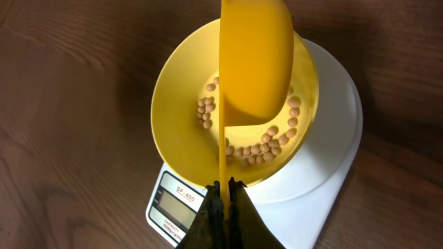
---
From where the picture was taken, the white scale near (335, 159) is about 15.3 centimetres away.
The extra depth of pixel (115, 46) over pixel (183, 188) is 13.8 centimetres.
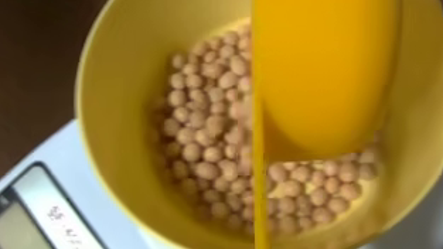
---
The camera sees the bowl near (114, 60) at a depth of 16.3 centimetres.
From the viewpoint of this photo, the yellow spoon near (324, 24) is 9.4 centimetres away.
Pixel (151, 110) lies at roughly 17.6 centimetres from the camera.
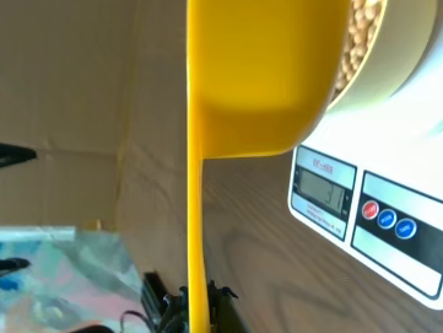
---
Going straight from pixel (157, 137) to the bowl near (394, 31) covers 59.1 centimetres.
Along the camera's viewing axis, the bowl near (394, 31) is 18.8 centimetres out.
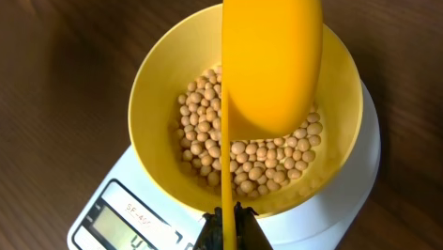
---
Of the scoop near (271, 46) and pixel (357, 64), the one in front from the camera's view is the scoop near (271, 46).
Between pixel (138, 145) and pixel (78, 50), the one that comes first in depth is pixel (138, 145).
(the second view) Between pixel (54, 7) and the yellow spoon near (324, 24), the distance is 21.4 centimetres.
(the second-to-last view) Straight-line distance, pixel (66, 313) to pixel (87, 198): 34.4 centimetres.
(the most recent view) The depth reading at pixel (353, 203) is 17.6 centimetres.
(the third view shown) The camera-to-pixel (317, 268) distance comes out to 33.1 centimetres.
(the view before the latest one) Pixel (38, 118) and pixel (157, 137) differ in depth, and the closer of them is pixel (157, 137).
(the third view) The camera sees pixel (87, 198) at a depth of 100.6 centimetres.
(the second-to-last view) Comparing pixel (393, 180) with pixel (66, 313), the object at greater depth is pixel (66, 313).
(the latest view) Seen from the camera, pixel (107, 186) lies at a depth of 22.0 centimetres.
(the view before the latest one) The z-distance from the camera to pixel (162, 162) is 71.3 centimetres.
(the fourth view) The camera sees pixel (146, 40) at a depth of 28.3 centimetres.
